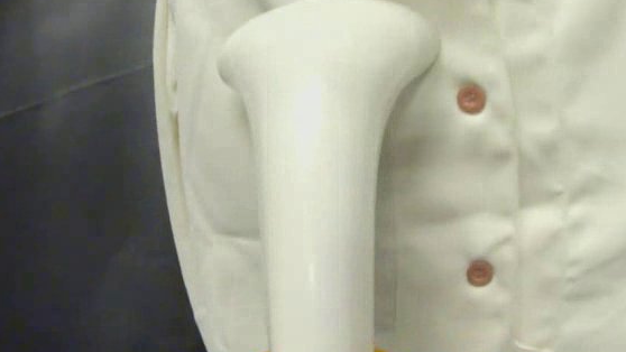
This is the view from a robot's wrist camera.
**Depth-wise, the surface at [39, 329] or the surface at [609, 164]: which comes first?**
the surface at [609, 164]

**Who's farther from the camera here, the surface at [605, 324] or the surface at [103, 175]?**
the surface at [103, 175]

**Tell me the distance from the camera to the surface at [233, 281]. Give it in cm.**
~23 cm

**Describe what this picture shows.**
A smooth white object with a flared, rounded end is in front of a white garment with reddish-brown buttons, with a dark surface on the left.

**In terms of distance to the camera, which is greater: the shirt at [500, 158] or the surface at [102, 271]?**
the surface at [102, 271]

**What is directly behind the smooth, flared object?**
A white garment

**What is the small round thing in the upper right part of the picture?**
A reddish-brown button

